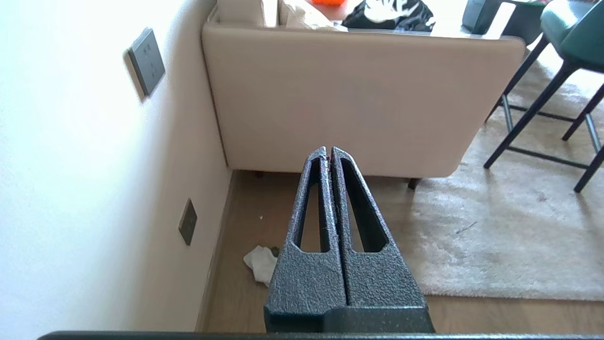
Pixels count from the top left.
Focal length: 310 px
The 3D distance between pixel column 20, row 213 and the cloth seen at column 259, row 262 comes to 31.5 inches.
Between the cloth seen at column 259, row 262 and pixel column 101, row 263, the greater distance from the camera belongs to the cloth seen at column 259, row 262.
Out of pixel column 512, row 273 and pixel column 20, row 213, closest to the camera is pixel column 20, row 213.
The distance from the camera to pixel column 414, row 174 comes out to 44.9 inches.
Along the camera's viewing axis, pixel column 540, row 73 is 77.4 inches out.
A straight line from pixel column 540, row 73 to pixel column 512, row 273 would be 61.6 inches long.
The estimated depth of pixel column 532, row 248 from the camera is 44.6 inches.
